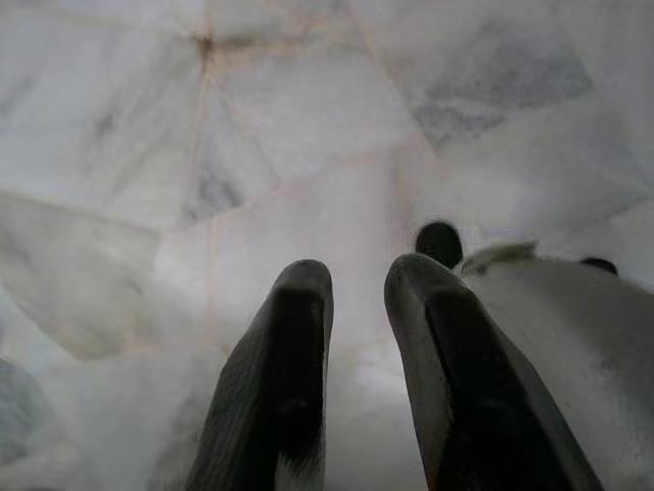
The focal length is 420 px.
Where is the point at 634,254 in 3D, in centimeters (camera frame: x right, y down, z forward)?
(46.3, 1.7, 63.0)

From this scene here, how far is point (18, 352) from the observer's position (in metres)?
0.81

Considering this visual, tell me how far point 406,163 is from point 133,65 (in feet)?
1.61

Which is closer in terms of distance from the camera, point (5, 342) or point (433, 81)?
point (433, 81)

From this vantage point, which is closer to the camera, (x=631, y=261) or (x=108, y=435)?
(x=631, y=261)

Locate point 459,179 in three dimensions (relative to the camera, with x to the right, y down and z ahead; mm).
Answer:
(202, -99, 651)

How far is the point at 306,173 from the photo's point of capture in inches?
26.65

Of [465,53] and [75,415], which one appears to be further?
[75,415]

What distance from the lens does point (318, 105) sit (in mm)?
669

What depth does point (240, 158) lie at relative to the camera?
2.257 feet

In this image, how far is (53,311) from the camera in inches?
30.52

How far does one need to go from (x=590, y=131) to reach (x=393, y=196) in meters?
0.31

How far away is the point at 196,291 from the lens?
709mm

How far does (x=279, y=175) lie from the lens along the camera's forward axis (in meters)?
0.68

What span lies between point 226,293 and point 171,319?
0.11 metres

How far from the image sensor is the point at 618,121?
62.3cm

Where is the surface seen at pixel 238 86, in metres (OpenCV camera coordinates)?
(-0.151, -0.257, 0.682)

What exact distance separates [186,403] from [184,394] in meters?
0.02

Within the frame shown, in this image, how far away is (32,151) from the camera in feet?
2.48

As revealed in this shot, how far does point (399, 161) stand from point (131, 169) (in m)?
0.46

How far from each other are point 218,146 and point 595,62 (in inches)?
23.62
